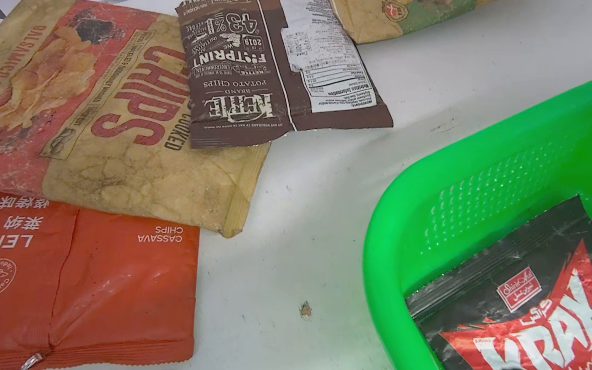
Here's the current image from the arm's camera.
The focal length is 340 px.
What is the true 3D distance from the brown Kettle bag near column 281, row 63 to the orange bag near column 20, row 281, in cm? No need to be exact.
24 centimeters
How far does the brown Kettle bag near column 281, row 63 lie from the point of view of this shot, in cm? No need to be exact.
30 centimeters
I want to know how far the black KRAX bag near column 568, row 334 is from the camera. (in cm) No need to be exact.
22 centimeters
